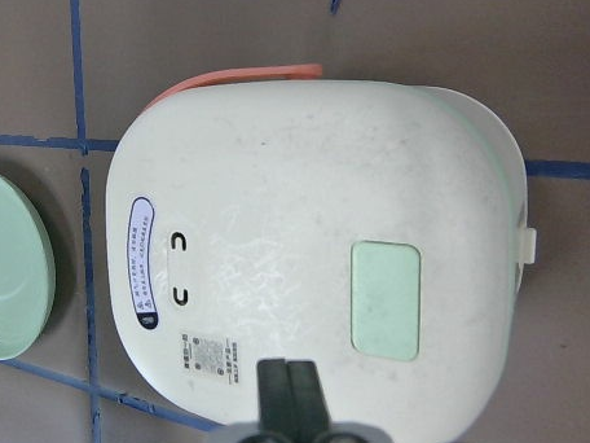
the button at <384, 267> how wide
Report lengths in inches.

1.0in

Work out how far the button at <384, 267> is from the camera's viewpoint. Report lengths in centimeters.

22.2cm

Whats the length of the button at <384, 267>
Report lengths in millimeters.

44mm

